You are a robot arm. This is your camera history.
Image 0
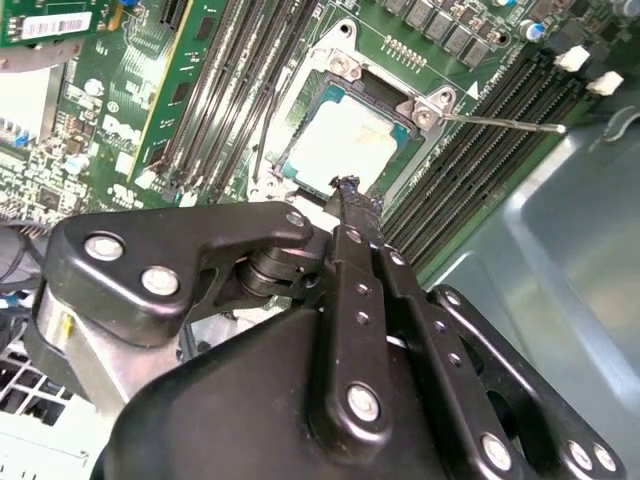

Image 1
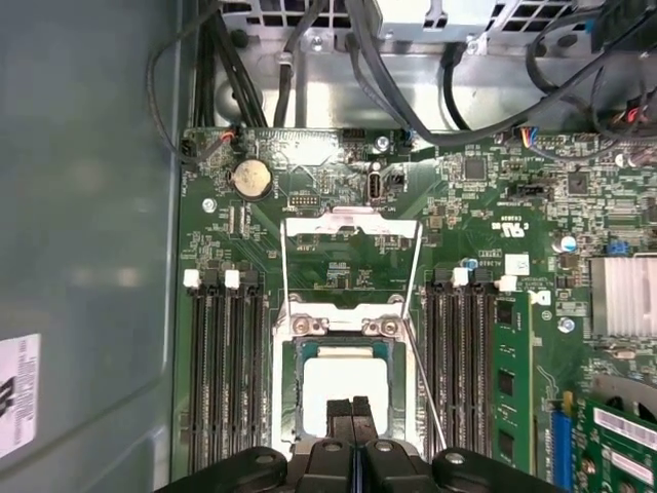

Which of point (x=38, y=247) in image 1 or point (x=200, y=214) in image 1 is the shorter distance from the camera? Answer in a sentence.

Point (x=38, y=247) in image 1 is the nearer one.

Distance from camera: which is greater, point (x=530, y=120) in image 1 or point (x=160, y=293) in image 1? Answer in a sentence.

Point (x=530, y=120) in image 1 is deeper.

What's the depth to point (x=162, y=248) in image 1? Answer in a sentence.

I'd estimate 20.6 centimeters.

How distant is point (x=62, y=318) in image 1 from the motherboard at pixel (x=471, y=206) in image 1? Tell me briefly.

Around 19.5 centimeters, point to point.

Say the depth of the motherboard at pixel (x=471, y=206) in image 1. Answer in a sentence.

The motherboard at pixel (x=471, y=206) in image 1 sits about 22.4 centimeters away.

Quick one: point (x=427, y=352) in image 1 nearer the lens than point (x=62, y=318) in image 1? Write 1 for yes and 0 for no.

0

